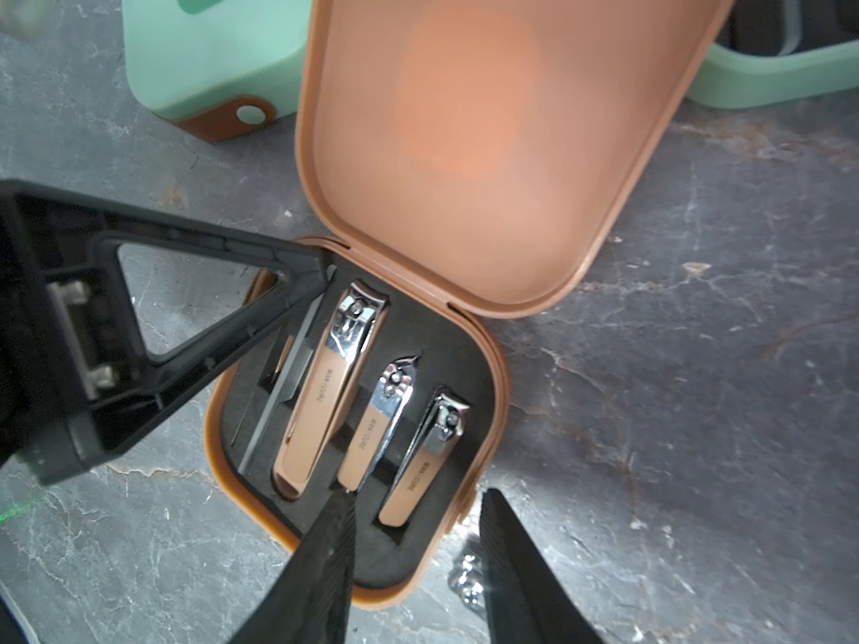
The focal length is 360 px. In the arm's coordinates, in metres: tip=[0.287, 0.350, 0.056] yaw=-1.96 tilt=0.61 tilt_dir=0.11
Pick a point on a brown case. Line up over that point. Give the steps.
Brown case: at (475, 336)
Where the gripper would land: (451, 476)
Error right in the picture: about 0.009 m
Error up in the picture: about 0.046 m
Picture right, in the arm's axes = (cos(yaw), sin(yaw)) = (cos(-1.96), sin(-1.96)) = (-0.379, -0.925)
Picture up, in the arm's axes = (-sin(yaw), cos(yaw)) = (0.925, -0.379)
Move = error right * picture right + error up * picture up = 0.009 * (-0.379, -0.925) + 0.046 * (0.925, -0.379) = (0.039, -0.026) m
Goal = tip + move = (0.287, 0.350) + (0.039, -0.026) = (0.326, 0.324) m
Length of the move = sqrt(0.039^2 + (-0.026)^2) = 0.047 m
Lined up before moving (within 0.02 m)? 0.047 >= 0.02, so no
